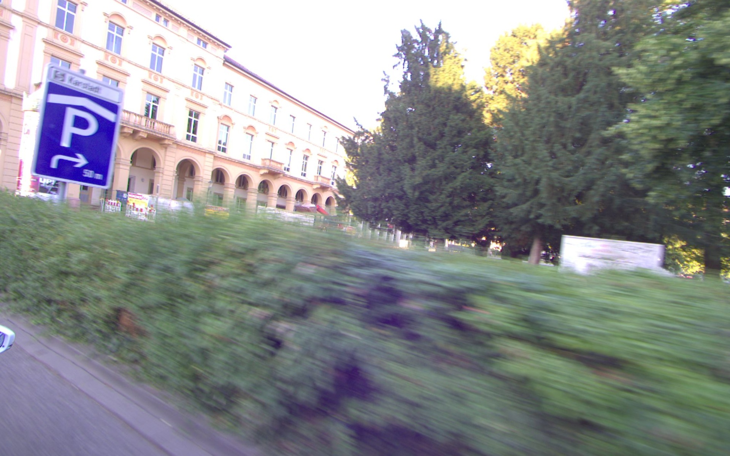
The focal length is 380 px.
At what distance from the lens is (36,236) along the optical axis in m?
4.03

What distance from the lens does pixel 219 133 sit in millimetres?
38140

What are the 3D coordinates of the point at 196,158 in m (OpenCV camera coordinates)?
(-16.11, -7.25, 35.56)

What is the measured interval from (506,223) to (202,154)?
96.0ft

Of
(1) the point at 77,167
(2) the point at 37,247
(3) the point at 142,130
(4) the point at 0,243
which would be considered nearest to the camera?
(2) the point at 37,247

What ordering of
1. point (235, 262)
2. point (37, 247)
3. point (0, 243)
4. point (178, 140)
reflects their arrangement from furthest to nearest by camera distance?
1. point (178, 140)
2. point (0, 243)
3. point (37, 247)
4. point (235, 262)

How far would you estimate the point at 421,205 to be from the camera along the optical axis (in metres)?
18.6

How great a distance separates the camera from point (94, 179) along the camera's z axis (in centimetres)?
596

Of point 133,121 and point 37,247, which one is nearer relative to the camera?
point 37,247

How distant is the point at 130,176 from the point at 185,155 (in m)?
5.45

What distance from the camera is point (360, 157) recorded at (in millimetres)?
21494

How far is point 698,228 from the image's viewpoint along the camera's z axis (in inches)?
503

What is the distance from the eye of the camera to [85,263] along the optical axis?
3.52m

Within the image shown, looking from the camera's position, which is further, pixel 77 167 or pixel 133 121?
pixel 133 121

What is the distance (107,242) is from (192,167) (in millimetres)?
44299

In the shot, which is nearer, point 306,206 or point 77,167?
point 77,167

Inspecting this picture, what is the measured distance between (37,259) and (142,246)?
1846 millimetres

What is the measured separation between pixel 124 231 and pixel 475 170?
62.8ft

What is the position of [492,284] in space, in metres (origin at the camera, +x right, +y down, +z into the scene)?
(0.73, 0.26, 2.18)

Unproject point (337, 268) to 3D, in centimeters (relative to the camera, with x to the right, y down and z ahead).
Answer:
(-17, 17, 223)

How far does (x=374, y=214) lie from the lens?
1966 cm

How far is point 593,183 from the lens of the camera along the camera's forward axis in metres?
14.3

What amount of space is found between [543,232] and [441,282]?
1802 centimetres
